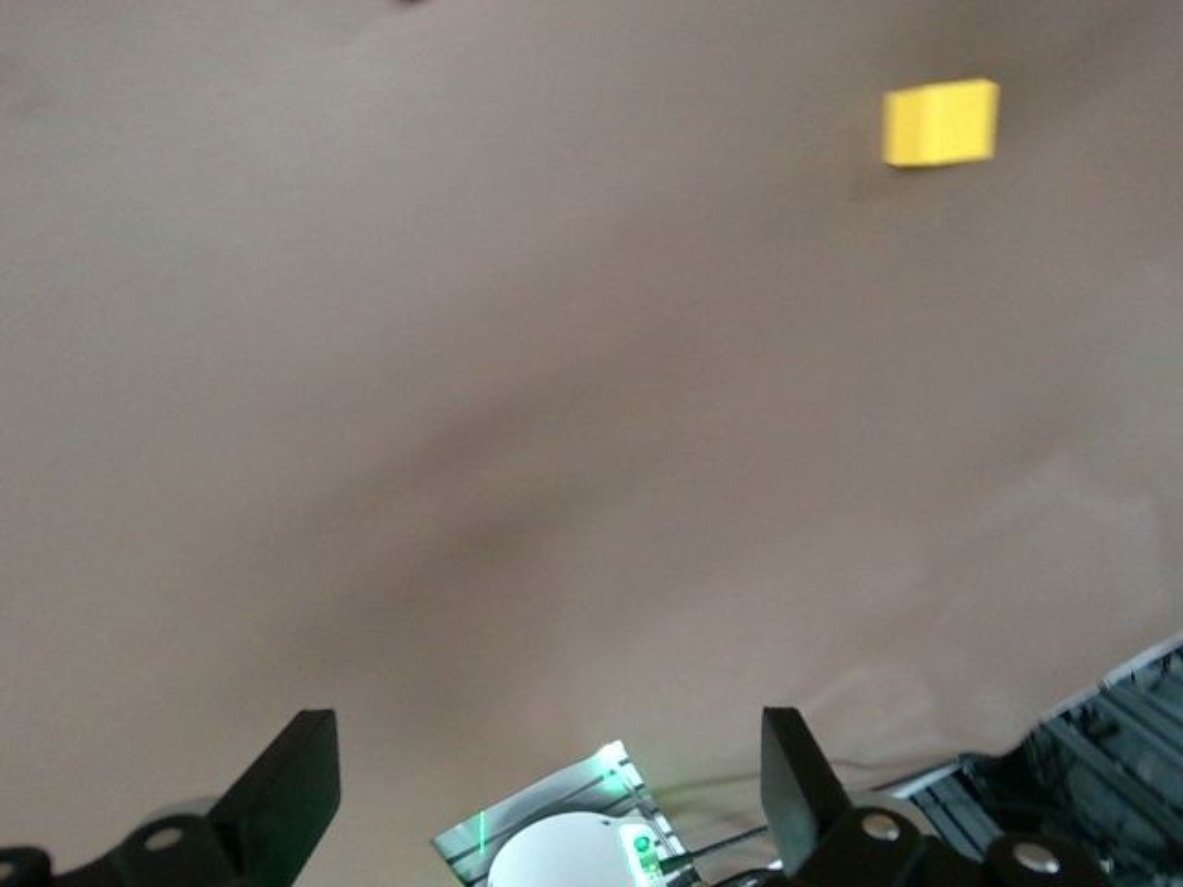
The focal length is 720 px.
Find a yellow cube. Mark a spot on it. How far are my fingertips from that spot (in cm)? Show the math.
Where the fingertips would meet: at (552, 722), depth ≈ 16.4 cm
Yellow cube: at (938, 124), depth ≈ 49.5 cm
Forward = object depth - fingertip depth = 49.5 - 16.4 = 33.1 cm
Right of the fingertips ≈ 24.8 cm
Down from the fingertips ≈ -29.0 cm
Total distance = sqrt(forward^2 + right^2 + down^2) = sqrt(33.1^2 + 24.8^2 + (-29.0)^2) = 50.5 cm
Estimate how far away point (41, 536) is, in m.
0.484
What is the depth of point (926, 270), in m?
0.575
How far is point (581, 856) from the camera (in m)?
0.648
